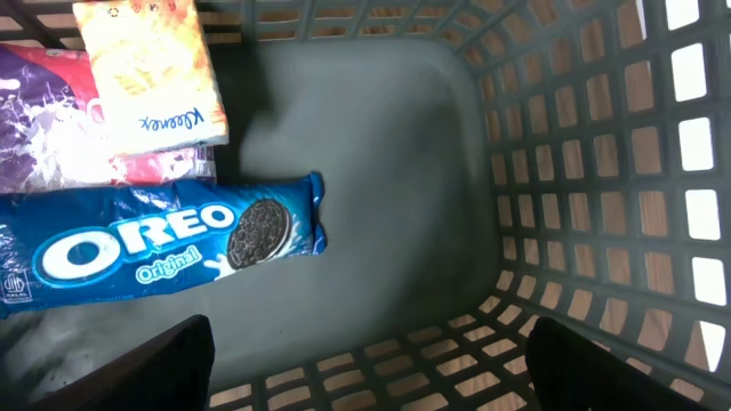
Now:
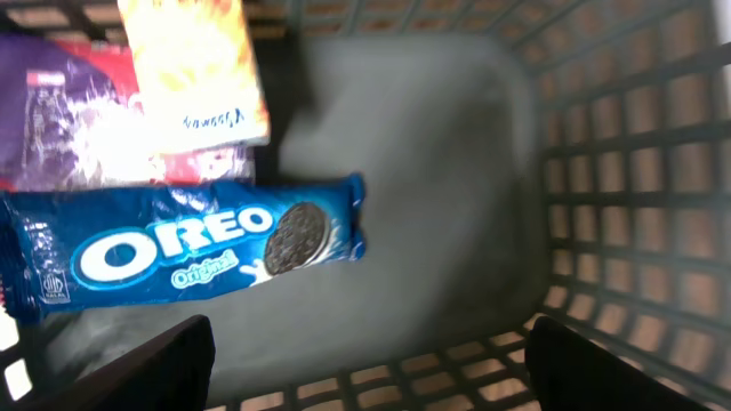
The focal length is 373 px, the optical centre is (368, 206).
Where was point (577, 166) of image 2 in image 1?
[516, 159]
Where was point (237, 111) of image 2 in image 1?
[195, 113]
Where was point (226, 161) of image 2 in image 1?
[187, 161]
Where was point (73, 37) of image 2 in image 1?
[28, 45]
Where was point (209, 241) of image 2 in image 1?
[172, 237]
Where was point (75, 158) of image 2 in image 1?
[33, 160]
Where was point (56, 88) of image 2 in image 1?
[11, 92]
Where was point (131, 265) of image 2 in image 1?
[95, 263]
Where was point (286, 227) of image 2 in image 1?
[247, 223]
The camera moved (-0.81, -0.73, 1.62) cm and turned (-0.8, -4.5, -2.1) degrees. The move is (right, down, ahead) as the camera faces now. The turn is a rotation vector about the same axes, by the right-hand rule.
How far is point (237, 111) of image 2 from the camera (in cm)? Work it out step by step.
Match in image 1: (195, 113)
Lens distortion: small
Corrected for the turn = (195, 113) rotated by (0.8, 4.5, 2.1) degrees = (232, 105)
Disparity in y = 105 − 111 = -6 px, too small to triangulate
Depth ≈ 16.8 cm
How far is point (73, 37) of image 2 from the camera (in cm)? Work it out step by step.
Match in image 1: (28, 45)
Lens distortion: small
Corrected for the turn = (28, 45) rotated by (0.8, 4.5, 2.1) degrees = (82, 38)
Disparity in x = 82 − 73 = 9 px, too small to triangulate
Depth ≈ 19.6 cm
